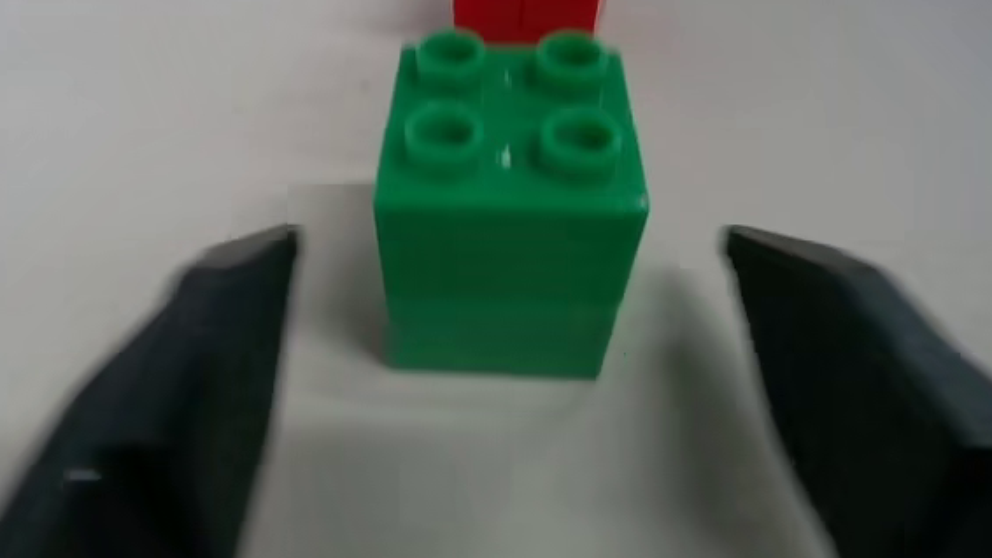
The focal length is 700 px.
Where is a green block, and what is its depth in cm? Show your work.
Location: (512, 204)
Opposite edges: (377, 176), (642, 176)
Span in pixels = 642 - 377 = 265 px
Real span ~ 3.1 cm
Depth = focal length * real span / span in pixels = 700 * 3.1 / 265 = 8.2 cm
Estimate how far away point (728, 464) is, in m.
0.090
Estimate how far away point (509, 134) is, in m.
0.087
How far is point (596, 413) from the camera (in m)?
0.095
